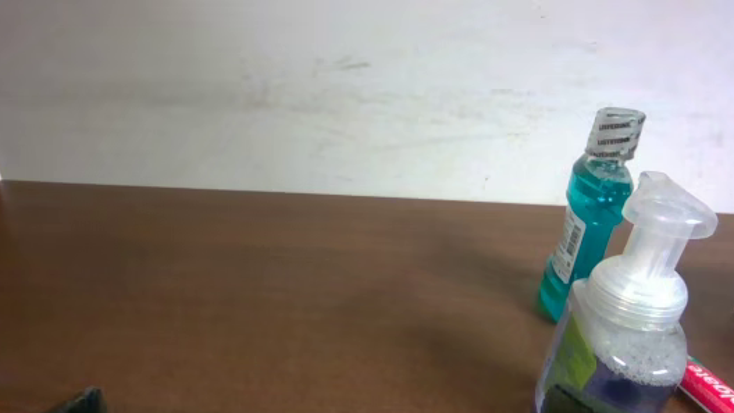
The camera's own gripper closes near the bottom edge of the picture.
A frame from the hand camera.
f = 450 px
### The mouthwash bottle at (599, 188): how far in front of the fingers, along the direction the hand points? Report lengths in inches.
10 inches

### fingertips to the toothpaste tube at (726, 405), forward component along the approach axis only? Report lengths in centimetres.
15 centimetres

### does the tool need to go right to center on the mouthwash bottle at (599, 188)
Yes

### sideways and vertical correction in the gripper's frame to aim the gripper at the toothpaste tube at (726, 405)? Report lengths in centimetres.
26 centimetres right, then 15 centimetres down

